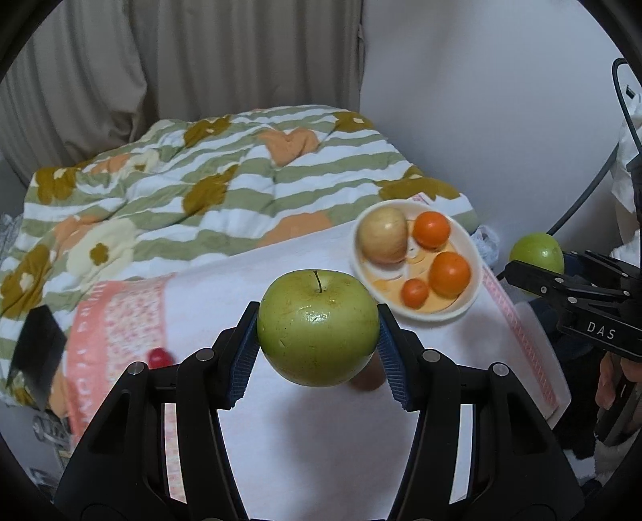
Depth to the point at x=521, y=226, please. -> About 23.7 inches.
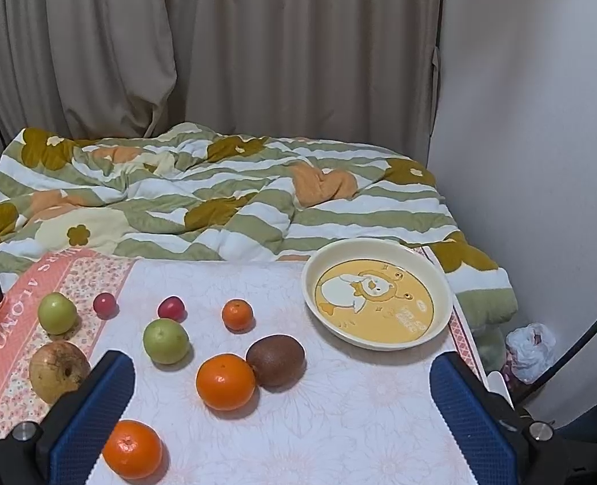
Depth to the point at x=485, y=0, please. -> About 33.6 inches.
